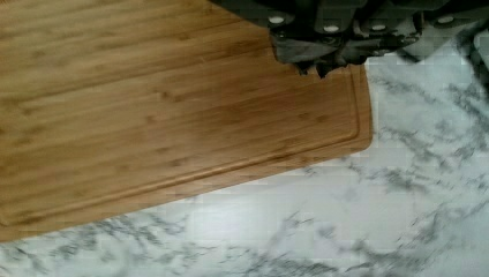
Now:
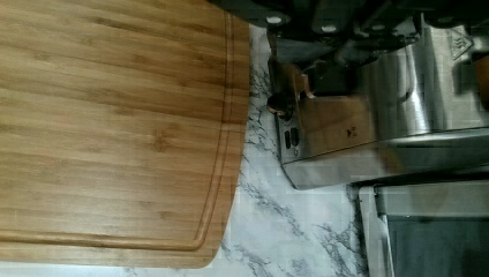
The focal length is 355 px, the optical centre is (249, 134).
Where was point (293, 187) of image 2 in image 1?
[412, 65]
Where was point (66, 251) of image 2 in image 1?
[264, 167]
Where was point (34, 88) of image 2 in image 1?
[190, 60]
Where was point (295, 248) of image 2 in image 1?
[433, 114]
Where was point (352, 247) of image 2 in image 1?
[481, 96]
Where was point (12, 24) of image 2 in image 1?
[153, 20]
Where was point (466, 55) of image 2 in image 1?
out of view
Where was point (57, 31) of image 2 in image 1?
[186, 12]
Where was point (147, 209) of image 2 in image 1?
[306, 119]
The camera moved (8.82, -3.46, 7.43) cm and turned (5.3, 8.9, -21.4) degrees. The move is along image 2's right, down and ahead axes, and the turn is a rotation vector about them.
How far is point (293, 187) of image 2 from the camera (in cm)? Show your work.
Same point in image 1: (412, 65)
Lens distortion: small
Corrected for the turn = (412, 65) rotated by (-5.3, -8.9, 21.4) degrees = (356, 151)
Disparity in x = 356 − 293 = 63 px
Pixels from centre = 356 − 249 = 107 px
Depth = (focal length × move right − pixels from centre × move ahead) / disparity = (355 × 8.82 − 107 × 7.43) / 63 = (3131.1 − 795.01) / 63 = 2336.09 / 63 = 37.1 cm
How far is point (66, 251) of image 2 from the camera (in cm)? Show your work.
Same point in image 1: (264, 167)
Lens distortion: small
Corrected for the turn = (264, 167) rotated by (-5.3, -8.9, 21.4) degrees = (190, 193)
Disparity in x = 190 − 66 = 124 px
Pixels from centre = 190 − 249 = -59 px
Depth = (focal length × move right − pixels from centre × move ahead) / disparity = (355 × 8.82 − (-59) × 7.43) / 124 = (3131.1 − (-438.37)) / 124 = 3569.47 / 124 = 28.8 cm
